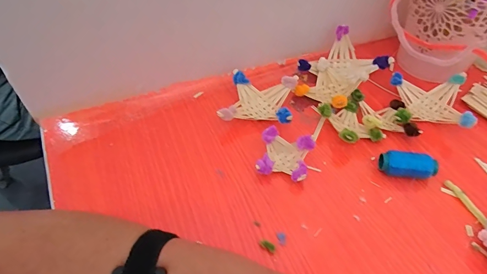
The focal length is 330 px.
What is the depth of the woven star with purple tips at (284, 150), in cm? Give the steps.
Endpoints: (262, 133), (314, 147)
Physical size: about 5.8 cm
Size in the image = sqrt((314 - 262)^2 + (147 - 133)^2) = 54 px
Distance = focal length * physical size / size in the image = 330 * 5.8 / 54 = 35.4 cm
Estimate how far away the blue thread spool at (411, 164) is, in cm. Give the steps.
Endpoints: (378, 161), (438, 167)
Physical size: about 6.4 cm
Size in the image = sqrt((438 - 378)^2 + (167 - 161)^2) = 60 px
Distance = focal length * physical size / size in the image = 330 * 6.4 / 60 = 35.2 cm
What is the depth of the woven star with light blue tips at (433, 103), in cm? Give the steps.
Endpoints: (390, 80), (465, 81)
Physical size: about 9.2 cm
Size in the image = sqrt((465 - 390)^2 + (81 - 80)^2) = 75 px
Distance = focal length * physical size / size in the image = 330 * 9.2 / 75 = 40.5 cm
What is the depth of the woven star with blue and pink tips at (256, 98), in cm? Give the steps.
Endpoints: (216, 112), (297, 77)
Physical size: about 11.0 cm
Size in the image = sqrt((297 - 216)^2 + (112 - 77)^2) = 88 px
Distance = focal length * physical size / size in the image = 330 * 11.0 / 88 = 41.2 cm
